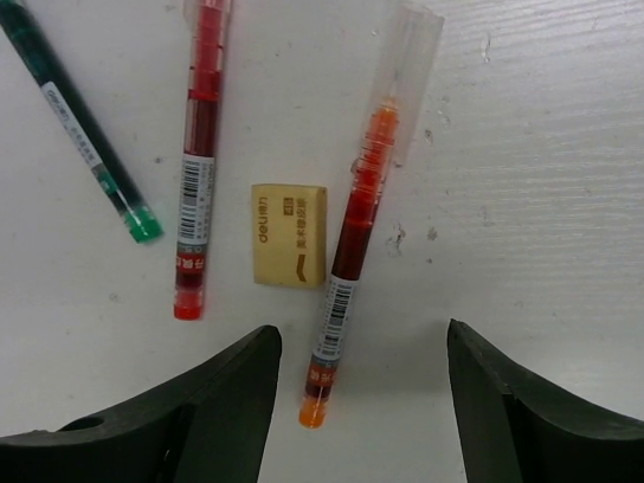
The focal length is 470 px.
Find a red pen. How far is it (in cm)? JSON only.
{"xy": [405, 65], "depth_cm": 14.1}
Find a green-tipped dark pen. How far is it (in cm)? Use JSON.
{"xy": [24, 32], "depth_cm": 15.1}
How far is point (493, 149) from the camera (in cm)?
14.3
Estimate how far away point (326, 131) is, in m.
0.149
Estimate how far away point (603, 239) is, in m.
0.144
